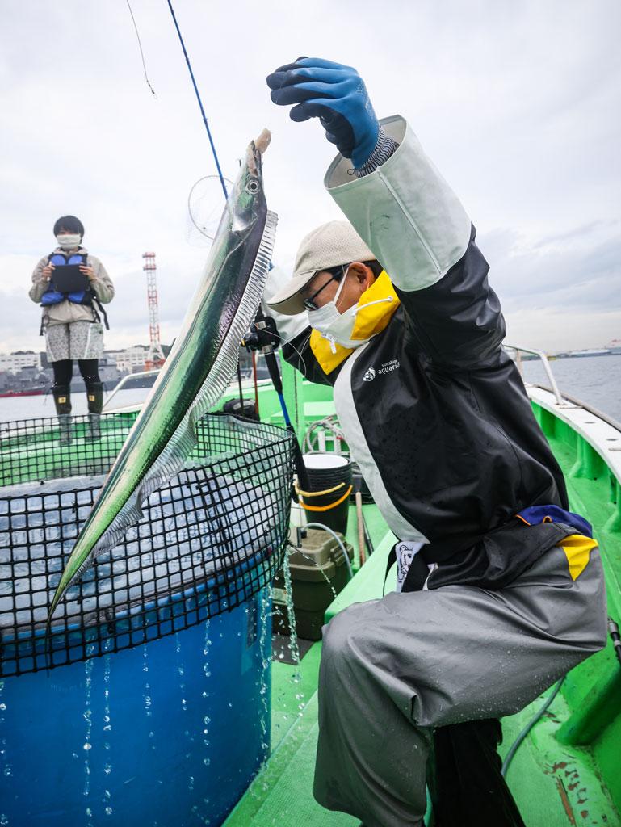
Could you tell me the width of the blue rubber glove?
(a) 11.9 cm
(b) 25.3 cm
(a) 11.9 cm

